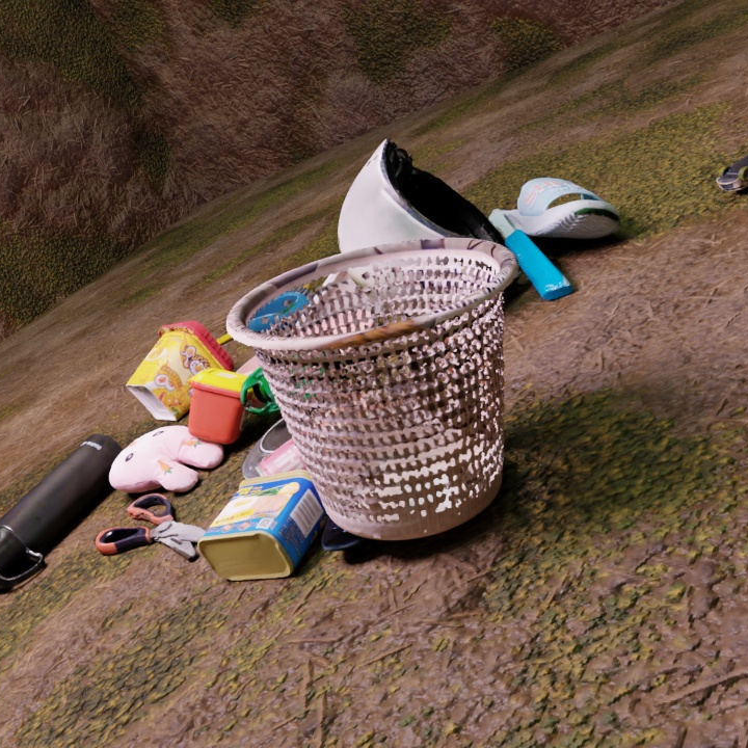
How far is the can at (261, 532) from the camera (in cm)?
85.7
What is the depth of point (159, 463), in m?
1.143
